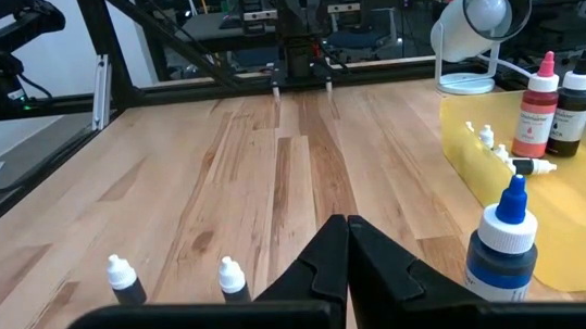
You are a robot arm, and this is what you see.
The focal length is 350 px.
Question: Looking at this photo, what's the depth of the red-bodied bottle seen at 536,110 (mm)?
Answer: About 375 millimetres

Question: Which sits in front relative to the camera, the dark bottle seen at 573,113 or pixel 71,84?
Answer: The dark bottle seen at 573,113

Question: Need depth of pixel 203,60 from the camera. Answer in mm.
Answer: About 719 millimetres

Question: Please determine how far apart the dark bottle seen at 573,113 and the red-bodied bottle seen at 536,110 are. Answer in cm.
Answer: About 4.1 centimetres

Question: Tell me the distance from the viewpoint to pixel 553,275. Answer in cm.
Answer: About 24.4 centimetres

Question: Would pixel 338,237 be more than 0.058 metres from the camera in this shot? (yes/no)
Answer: Yes

